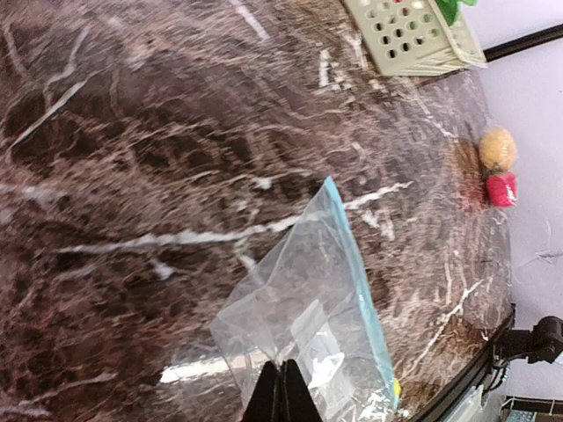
front-most of pixel [436, 119], pixel [481, 30] ... Pixel [436, 119]
pixel [183, 266] range from camera ... 13 centimeters
pixel [310, 230] depth from viewpoint ... 18 centimeters
pixel [133, 357] camera distance ... 11 centimeters
d(pixel [310, 230], pixel [352, 190]) ... 5 centimeters
depth at pixel [231, 334] ... 14 centimeters
